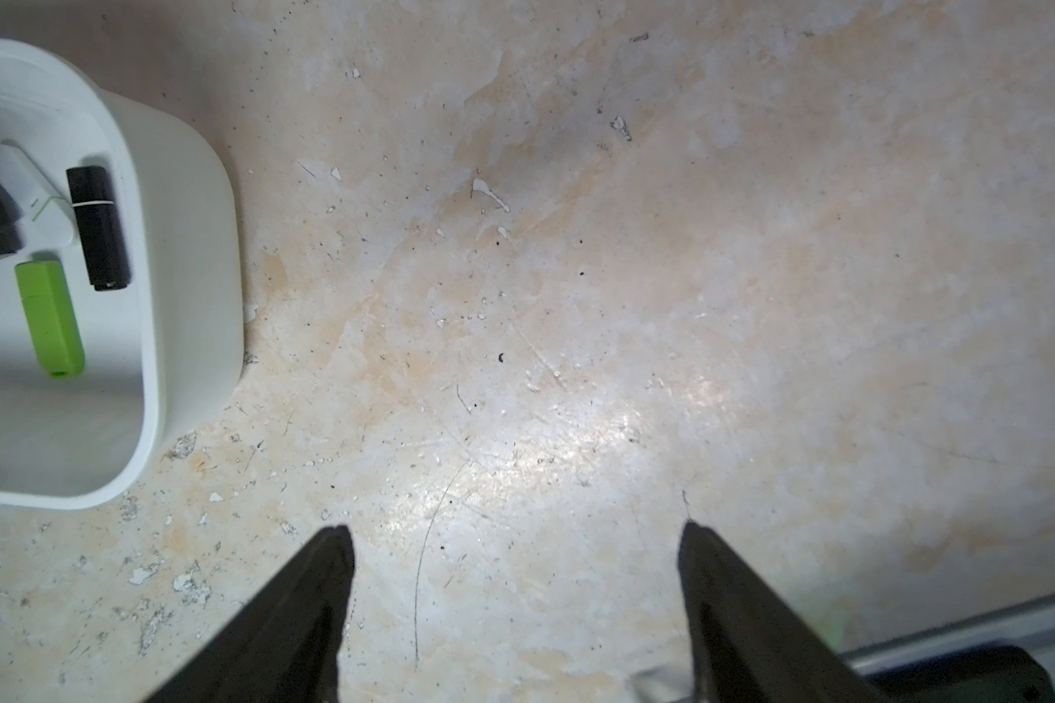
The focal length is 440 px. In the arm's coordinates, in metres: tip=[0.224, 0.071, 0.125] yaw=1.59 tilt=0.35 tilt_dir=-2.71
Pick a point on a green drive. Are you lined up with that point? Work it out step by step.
Green drive: at (50, 320)
Going straight down, the gripper lands at: (532, 380)
Error right in the picture ≈ -0.250 m
Error up in the picture ≈ 0.022 m
Picture right, in the arm's axes = (cos(yaw), sin(yaw)) = (cos(1.59), sin(1.59)) = (-0.019, 1.000)
Picture up, in the arm's axes = (-sin(yaw), cos(yaw)) = (-1.000, -0.019)
Move = error right × picture right + error up × picture up = -0.250 × (-0.019, 1.000) + 0.022 × (-1.000, -0.019) = (-0.017, -0.250) m
Goal = tip + move = (0.224, 0.071) + (-0.017, -0.250) = (0.207, -0.179) m
Distance to move = √((-0.017)² + (-0.250)²) = 0.251 m
Lined up (within 0.02 m)? 0.251 ≥ 0.02, so no
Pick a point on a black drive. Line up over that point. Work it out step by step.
Black drive: at (98, 229)
Going straight down, the gripper lands at: (532, 380)
Error right in the picture ≈ -0.214 m
Error up in the picture ≈ 0.065 m
Picture right, in the arm's axes = (cos(yaw), sin(yaw)) = (cos(1.59), sin(1.59)) = (-0.019, 1.000)
Picture up, in the arm's axes = (-sin(yaw), cos(yaw)) = (-1.000, -0.019)
Move = error right × picture right + error up × picture up = -0.214 × (-0.019, 1.000) + 0.065 × (-1.000, -0.019) = (-0.061, -0.215) m
Goal = tip + move = (0.224, 0.071) + (-0.061, -0.215) = (0.163, -0.144) m
Distance to move = √((-0.061)² + (-0.215)²) = 0.223 m
Lined up to begin with (within 0.02 m)? 0.223 ≥ 0.02, so no
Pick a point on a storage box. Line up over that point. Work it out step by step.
Storage box: at (192, 273)
Going straight down, the gripper lands at: (532, 380)
Error right in the picture ≈ -0.137 m
Error up in the picture ≈ 0.049 m
Picture right, in the arm's axes = (cos(yaw), sin(yaw)) = (cos(1.59), sin(1.59)) = (-0.019, 1.000)
Picture up, in the arm's axes = (-sin(yaw), cos(yaw)) = (-1.000, -0.019)
Move = error right × picture right + error up × picture up = -0.137 × (-0.019, 1.000) + 0.049 × (-1.000, -0.019) = (-0.046, -0.138) m
Goal = tip + move = (0.224, 0.071) + (-0.046, -0.138) = (0.178, -0.067) m
Distance to move = √((-0.046)² + (-0.138)²) = 0.145 m
Lined up to begin with (within 0.02 m)? 0.145 ≥ 0.02, so no
